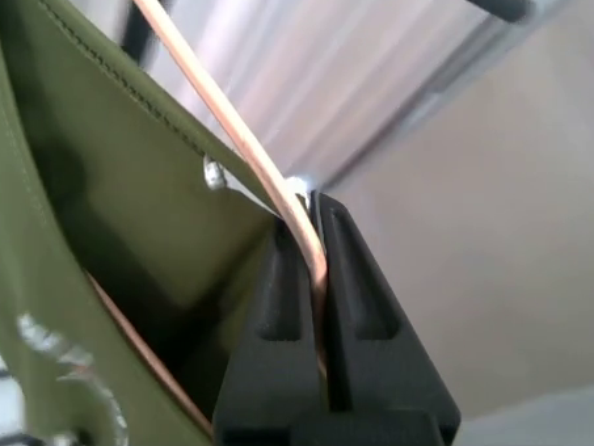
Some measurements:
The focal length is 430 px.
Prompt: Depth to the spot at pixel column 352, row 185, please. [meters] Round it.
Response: From where the picture was taken, the spot at pixel column 352, row 185 is about 1.51 metres away.

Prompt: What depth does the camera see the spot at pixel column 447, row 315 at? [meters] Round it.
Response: The estimated depth of the spot at pixel column 447, row 315 from the camera is 1.24 metres.

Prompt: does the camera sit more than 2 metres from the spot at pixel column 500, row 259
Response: no

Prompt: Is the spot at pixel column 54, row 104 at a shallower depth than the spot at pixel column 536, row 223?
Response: yes

